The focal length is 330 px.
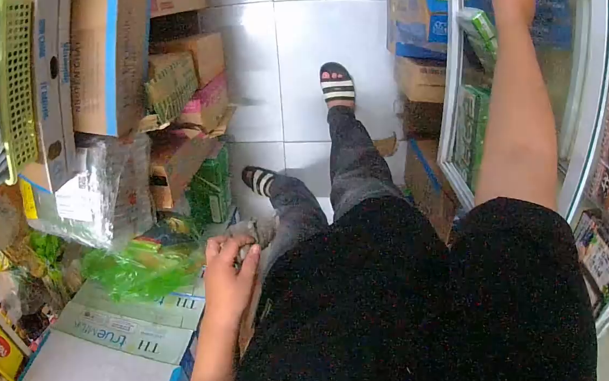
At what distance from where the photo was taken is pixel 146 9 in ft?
1.682

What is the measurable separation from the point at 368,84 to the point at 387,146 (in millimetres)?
243

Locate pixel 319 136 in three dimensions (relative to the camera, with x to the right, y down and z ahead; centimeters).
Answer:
(5.4, -18.8, 114.9)

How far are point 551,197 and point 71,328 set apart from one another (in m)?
1.071

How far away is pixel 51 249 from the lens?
70.8 centimetres

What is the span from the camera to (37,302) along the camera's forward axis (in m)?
0.863

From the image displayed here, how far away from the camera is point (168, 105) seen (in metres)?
0.638

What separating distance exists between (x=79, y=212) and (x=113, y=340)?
0.388 metres

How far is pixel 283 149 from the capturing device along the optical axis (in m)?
1.237

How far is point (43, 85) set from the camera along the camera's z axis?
387mm

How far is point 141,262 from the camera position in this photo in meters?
0.691

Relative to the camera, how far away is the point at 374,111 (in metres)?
1.139

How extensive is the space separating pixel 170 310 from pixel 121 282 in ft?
0.704

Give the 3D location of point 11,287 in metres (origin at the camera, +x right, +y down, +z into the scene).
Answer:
(-0.985, 0.384, 0.788)

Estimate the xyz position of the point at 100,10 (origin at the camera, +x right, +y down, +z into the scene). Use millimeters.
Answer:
(-333, -297, 417)

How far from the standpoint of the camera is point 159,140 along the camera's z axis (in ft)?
2.326
